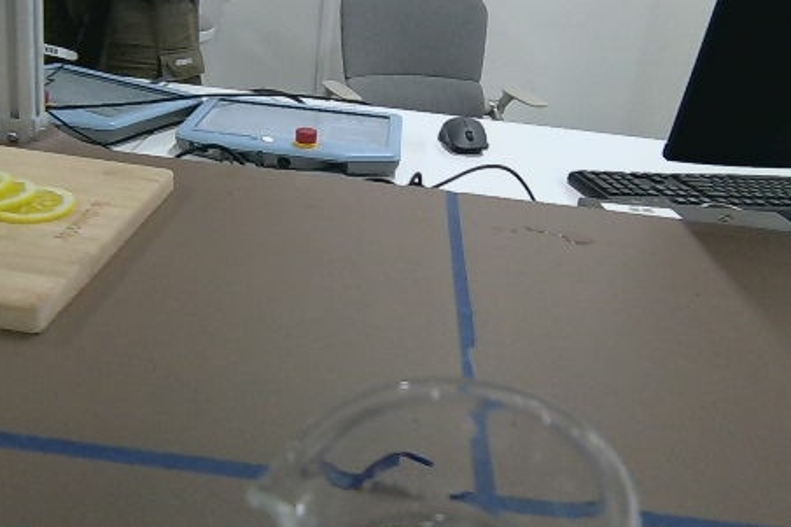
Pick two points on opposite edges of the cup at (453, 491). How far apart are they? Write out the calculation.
True size ≈ 17.3 cm
Endpoints: (249, 491), (634, 491)
Apparent size = 634 - 249 = 385 px
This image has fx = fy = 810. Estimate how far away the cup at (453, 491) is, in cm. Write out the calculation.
Depth = focal length × true size / apparent size = 810 × 17.3 / 385 = 36.4 cm
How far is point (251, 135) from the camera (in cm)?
107.5
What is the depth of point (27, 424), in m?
0.37
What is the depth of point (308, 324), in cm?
48.3
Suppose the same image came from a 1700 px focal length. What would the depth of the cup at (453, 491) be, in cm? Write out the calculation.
Depth = focal length × true size / apparent size = 1700 × 17.3 / 385 = 76.4 cm
